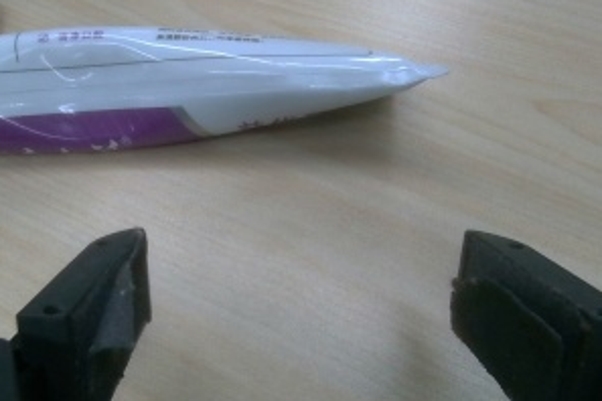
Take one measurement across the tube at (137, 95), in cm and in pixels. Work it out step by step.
Physical span ≈ 3.6 cm
Edge pixels: (134, 28), (141, 147)
Span in pixels = sqrt((141 - 134)^2 + (147 - 28)^2) = 119 px
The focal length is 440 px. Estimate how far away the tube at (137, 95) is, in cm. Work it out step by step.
Depth = focal length * physical span / span in pixels = 440 * 3.6 / 119 = 13.3 cm
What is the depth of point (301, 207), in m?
0.138
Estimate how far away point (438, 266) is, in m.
0.128
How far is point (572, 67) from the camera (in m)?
0.158
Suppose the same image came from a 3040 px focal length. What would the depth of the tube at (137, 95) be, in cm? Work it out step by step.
Depth = focal length * physical span / span in pixels = 3040 * 3.6 / 119 = 92.0 cm
